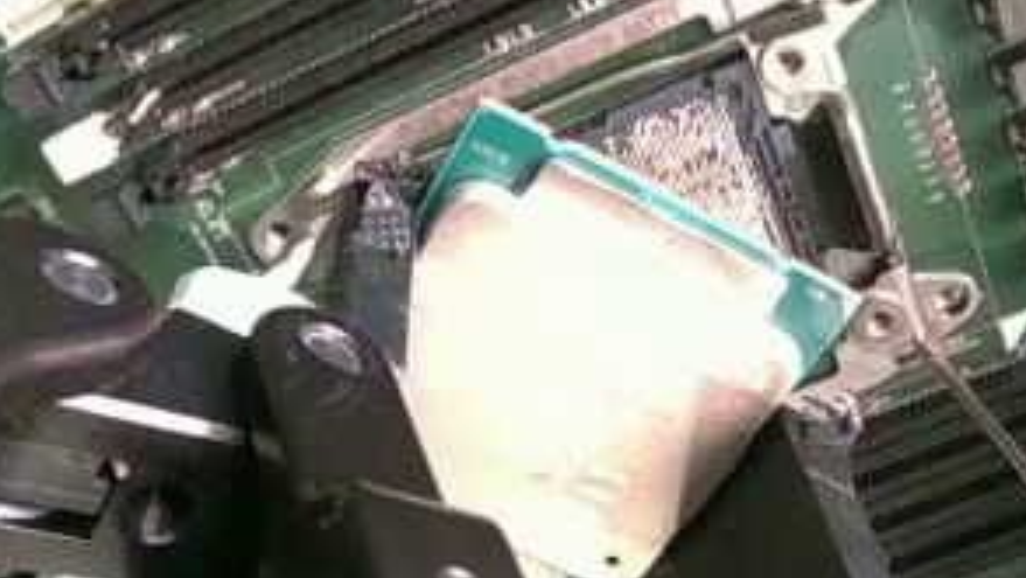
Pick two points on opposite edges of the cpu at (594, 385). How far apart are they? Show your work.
Actual span ≈ 4.0 cm
Edges: (411, 279), (732, 465)
Span in pixels = sqrt((732 - 411)^2 + (465 - 279)^2) = 371 px
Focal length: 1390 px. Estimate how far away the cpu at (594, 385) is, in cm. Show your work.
Depth = focal length * actual span / span in pixels = 1390 * 4.0 / 371 = 15.0 cm
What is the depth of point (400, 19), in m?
0.200
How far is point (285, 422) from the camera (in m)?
0.107
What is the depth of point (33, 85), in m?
0.188
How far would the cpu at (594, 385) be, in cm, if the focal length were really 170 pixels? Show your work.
Depth = focal length * actual span / span in pixels = 170 * 4.0 / 371 = 1.8 cm
